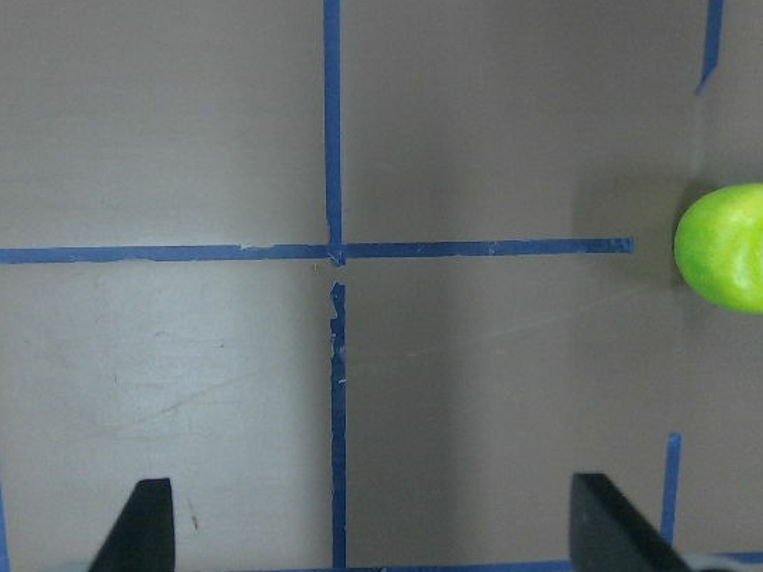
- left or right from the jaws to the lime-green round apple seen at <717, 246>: right
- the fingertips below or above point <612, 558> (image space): above
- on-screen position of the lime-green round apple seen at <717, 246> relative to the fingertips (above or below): above
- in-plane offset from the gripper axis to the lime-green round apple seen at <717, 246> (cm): right: 22.3, then up: 3.7
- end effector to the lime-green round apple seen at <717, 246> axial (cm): 23.3
